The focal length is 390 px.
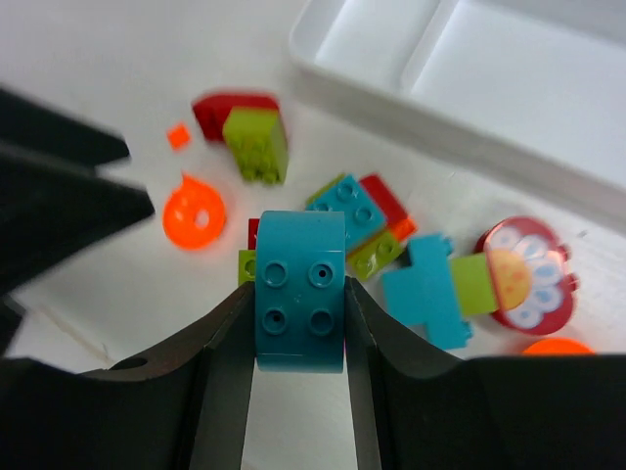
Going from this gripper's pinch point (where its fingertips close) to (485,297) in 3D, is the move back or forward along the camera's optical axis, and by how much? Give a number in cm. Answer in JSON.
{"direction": "forward", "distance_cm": 5.8}

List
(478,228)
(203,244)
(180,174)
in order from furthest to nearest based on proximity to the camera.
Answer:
(180,174) > (203,244) > (478,228)

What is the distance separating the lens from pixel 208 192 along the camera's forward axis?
267 mm

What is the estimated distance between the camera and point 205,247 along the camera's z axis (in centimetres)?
28.0

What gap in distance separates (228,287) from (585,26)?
283 mm

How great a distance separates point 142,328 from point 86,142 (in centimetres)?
15.0

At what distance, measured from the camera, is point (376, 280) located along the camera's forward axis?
24.9cm

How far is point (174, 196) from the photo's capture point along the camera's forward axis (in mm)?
269

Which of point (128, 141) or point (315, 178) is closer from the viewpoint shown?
point (315, 178)

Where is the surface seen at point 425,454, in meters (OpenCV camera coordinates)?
(0.015, 0.029, 0.051)

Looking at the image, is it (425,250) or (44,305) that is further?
(44,305)

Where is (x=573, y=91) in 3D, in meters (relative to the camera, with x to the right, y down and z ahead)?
(0.160, -0.090, 0.236)

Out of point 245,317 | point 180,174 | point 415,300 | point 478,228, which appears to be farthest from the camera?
point 180,174

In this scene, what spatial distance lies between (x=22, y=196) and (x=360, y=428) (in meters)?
0.123

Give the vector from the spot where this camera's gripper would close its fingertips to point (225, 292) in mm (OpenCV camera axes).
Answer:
(-58, 19, 123)

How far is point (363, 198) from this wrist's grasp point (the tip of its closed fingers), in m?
0.076

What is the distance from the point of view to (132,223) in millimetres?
147

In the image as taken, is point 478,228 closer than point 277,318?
No

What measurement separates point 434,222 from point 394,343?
0.175 meters

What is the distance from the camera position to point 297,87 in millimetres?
281

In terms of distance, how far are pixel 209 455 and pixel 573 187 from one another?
0.230 m

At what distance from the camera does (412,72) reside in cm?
25.8

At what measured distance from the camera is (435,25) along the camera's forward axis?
0.844ft

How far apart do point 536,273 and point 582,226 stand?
2.20 inches

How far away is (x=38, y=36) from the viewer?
343 millimetres

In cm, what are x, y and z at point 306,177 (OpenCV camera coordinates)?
(-0.6, -4.2, 27.0)

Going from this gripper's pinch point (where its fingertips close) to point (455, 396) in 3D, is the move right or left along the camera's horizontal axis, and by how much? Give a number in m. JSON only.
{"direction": "right", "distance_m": 0.020}
